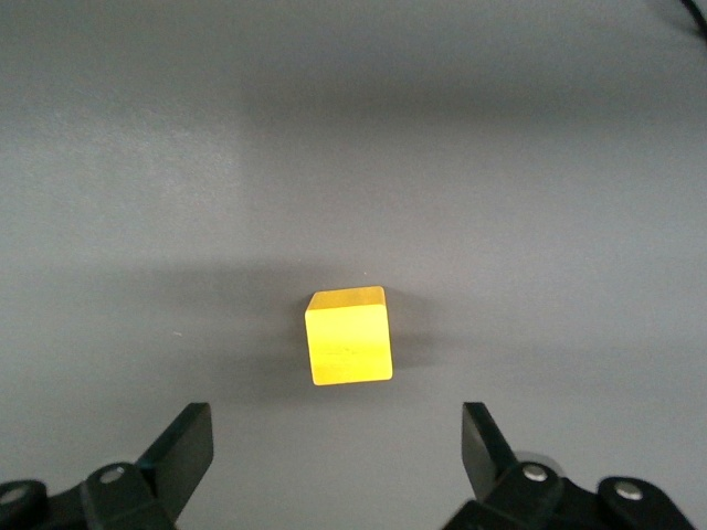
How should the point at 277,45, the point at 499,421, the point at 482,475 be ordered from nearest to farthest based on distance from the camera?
the point at 482,475, the point at 277,45, the point at 499,421

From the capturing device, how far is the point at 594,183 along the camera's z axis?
0.967 ft

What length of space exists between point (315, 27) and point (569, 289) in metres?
0.253

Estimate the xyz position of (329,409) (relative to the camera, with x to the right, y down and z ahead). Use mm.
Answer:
(-20, 107, 321)

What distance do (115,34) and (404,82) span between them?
198 millimetres

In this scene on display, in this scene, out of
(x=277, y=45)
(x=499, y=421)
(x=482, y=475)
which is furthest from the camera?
(x=499, y=421)

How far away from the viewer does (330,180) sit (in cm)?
29.7

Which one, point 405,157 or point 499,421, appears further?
point 499,421

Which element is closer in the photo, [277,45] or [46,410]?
[277,45]

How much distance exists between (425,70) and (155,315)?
25.8 centimetres

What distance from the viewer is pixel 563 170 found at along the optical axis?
29.4 centimetres

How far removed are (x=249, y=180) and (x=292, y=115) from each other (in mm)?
54

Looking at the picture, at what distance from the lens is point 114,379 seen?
320 mm

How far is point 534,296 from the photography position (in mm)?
306

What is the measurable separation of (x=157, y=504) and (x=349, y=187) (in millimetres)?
237

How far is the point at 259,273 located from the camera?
30.6cm

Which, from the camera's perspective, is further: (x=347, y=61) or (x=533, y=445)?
(x=533, y=445)

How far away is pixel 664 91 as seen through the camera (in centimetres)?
28.7

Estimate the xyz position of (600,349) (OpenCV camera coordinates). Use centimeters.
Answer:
(17.9, 6.1, 31.1)

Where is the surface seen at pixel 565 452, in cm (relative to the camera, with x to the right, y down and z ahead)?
(15.9, 14.1, 32.3)

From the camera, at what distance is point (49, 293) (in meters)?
0.311

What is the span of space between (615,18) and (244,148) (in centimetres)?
26.3

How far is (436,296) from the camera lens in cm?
30.7
